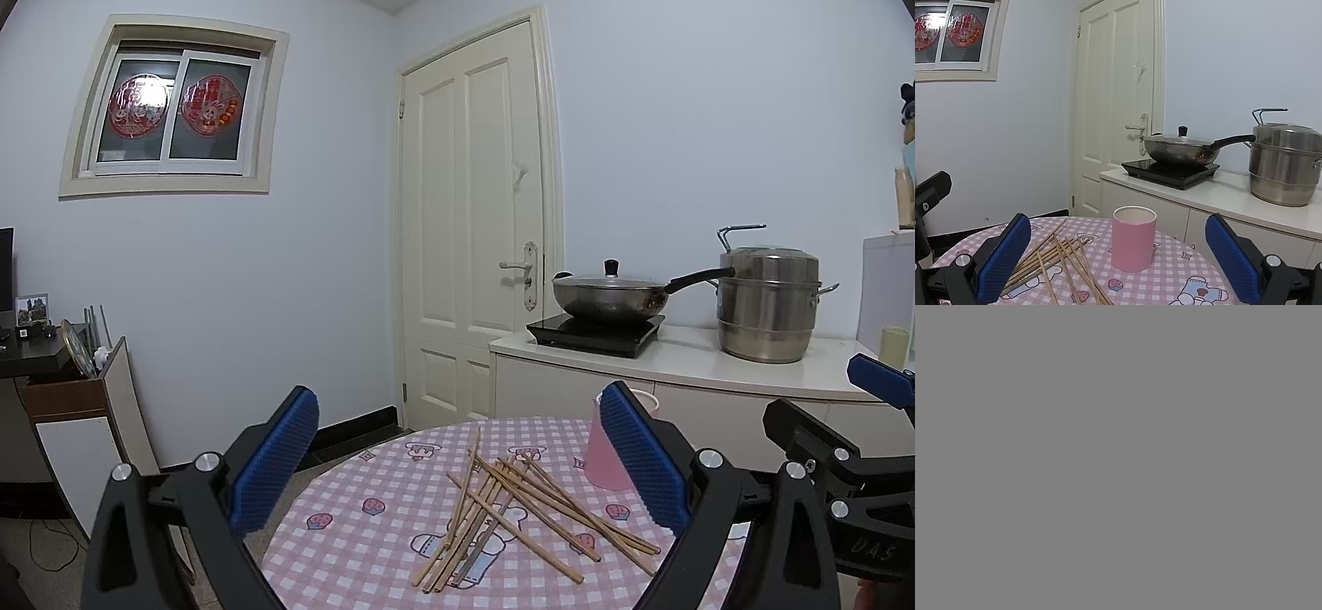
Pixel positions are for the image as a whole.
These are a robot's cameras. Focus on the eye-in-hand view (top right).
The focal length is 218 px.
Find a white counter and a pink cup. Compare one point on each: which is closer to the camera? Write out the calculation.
White counter: pixel (1224, 202), depth: about 55.3 cm
Pink cup: pixel (1134, 239), depth: about 35.0 cm
Compare the depths: 35.0 < 55.3
Closer: pink cup
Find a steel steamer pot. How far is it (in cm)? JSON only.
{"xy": [1285, 167], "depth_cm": 47.8}
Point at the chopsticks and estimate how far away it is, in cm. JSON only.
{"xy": [1066, 269], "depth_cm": 35.1}
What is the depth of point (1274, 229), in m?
0.398
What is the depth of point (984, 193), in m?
1.445
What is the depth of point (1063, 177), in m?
1.932
